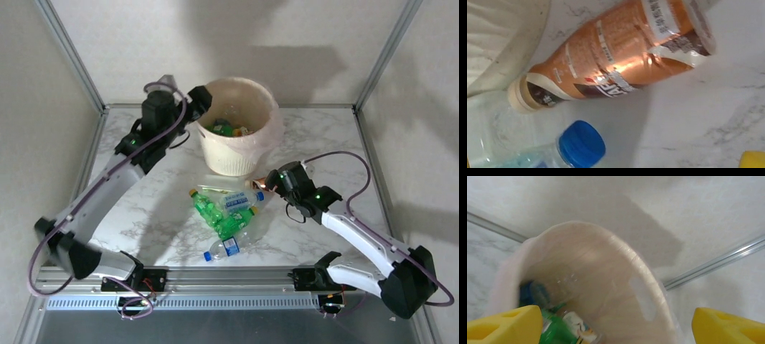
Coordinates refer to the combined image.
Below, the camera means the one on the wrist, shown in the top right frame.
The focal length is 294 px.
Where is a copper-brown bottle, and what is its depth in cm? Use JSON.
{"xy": [624, 54], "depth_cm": 17.6}
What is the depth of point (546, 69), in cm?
21.8
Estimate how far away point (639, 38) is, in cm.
16.9
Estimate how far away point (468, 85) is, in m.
0.234
